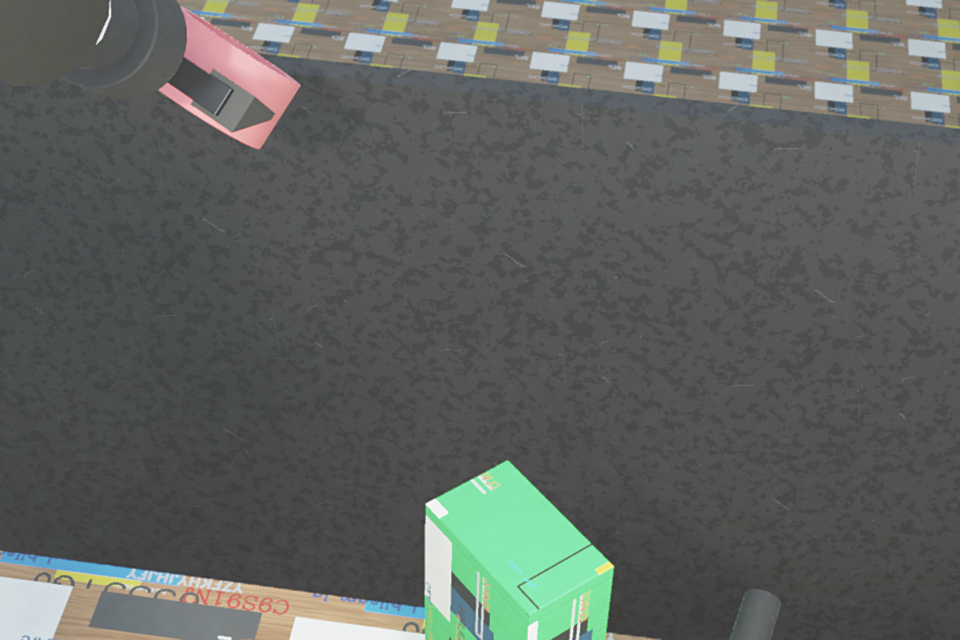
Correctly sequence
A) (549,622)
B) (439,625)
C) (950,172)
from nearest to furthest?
(549,622)
(439,625)
(950,172)

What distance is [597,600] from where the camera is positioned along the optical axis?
103.5cm

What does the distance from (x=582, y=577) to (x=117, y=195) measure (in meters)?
0.540

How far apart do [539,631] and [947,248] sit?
0.463 m

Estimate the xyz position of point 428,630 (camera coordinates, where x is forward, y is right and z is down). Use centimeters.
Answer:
(113.1, -3.3, 19.6)

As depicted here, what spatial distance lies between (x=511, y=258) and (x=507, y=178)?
0.076m

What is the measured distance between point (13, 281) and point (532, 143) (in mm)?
457

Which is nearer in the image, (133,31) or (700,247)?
(133,31)

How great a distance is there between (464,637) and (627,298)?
36.4cm

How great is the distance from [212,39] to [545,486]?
57.1 cm

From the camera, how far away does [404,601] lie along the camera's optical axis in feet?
5.409

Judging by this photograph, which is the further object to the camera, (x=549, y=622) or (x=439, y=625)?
(x=439, y=625)

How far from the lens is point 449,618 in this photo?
109.4 centimetres

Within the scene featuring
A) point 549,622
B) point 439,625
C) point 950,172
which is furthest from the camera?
point 950,172

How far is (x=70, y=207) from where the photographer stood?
4.528 ft

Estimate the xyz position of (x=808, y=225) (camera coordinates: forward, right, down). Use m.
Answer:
(1.286, 0.236, -0.068)

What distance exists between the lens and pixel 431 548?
1074mm

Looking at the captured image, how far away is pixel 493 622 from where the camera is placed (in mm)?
1041

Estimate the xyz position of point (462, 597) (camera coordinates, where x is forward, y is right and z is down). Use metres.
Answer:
(1.064, -0.010, 0.165)

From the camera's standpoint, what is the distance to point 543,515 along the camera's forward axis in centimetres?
104.9

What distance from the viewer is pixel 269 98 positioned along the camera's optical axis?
1.113m

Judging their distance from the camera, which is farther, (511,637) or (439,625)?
(439,625)

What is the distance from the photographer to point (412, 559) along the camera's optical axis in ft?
5.269
